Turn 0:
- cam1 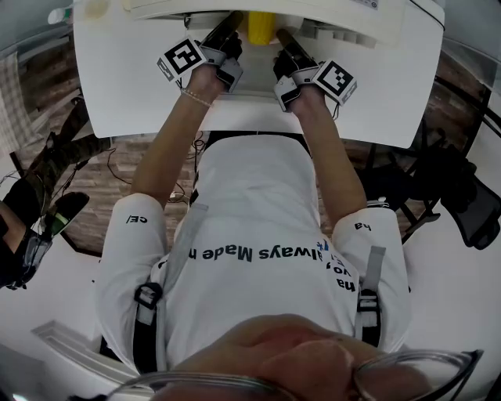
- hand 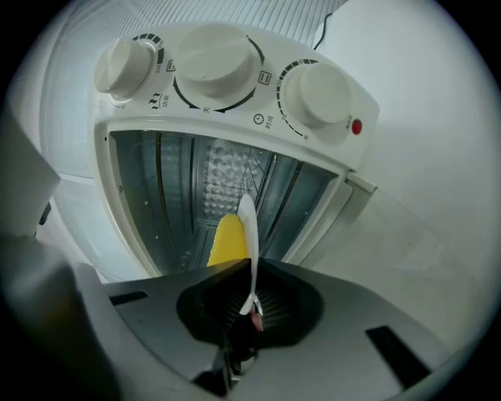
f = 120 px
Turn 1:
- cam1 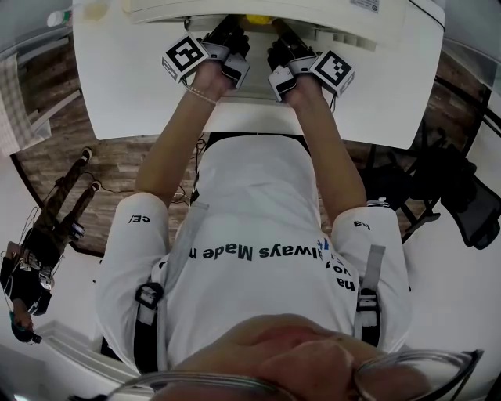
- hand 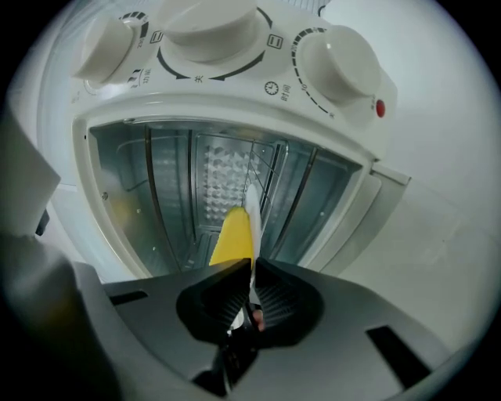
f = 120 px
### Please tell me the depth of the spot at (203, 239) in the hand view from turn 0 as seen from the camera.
34.5cm

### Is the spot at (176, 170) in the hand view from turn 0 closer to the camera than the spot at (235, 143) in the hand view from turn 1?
yes

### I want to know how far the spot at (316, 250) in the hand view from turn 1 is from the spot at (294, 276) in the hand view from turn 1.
7.0cm

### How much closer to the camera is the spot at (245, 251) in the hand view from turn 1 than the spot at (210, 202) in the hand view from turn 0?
25.7cm

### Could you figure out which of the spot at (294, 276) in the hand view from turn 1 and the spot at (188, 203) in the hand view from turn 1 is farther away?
the spot at (188, 203) in the hand view from turn 1

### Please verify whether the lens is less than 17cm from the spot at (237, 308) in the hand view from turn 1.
yes

